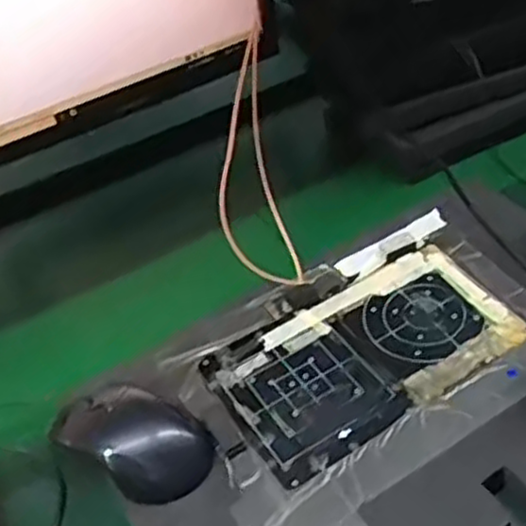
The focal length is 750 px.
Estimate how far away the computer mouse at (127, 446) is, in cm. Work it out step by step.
Edges: (81, 397), (197, 487)
True size ≈ 9.6 cm
Size in pixels = √((197 - 81)² + (487 - 397)²) = 147 px
Distance from the camera = focal length × true size / size in pixels = 750 × 9.6 / 147 = 49.0 cm
